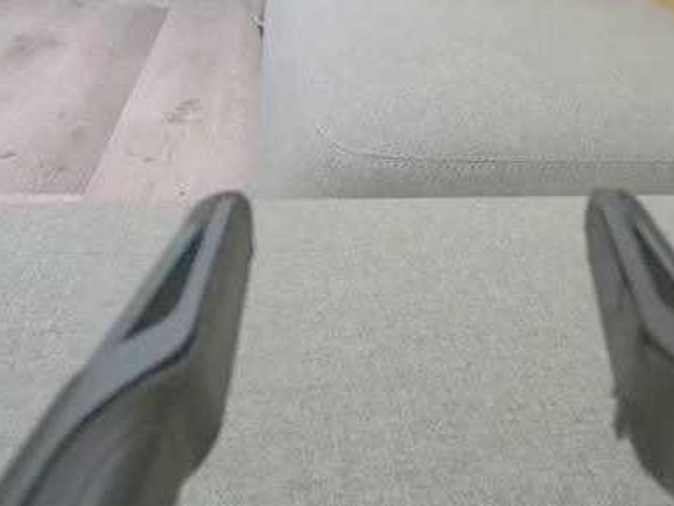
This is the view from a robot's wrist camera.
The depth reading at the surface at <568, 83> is 73.0cm.
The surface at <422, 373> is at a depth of 31.9cm.
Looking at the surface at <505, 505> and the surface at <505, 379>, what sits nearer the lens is the surface at <505, 505>.
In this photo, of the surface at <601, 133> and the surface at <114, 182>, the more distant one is the surface at <114, 182>.
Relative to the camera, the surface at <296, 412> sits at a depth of 30.1cm.
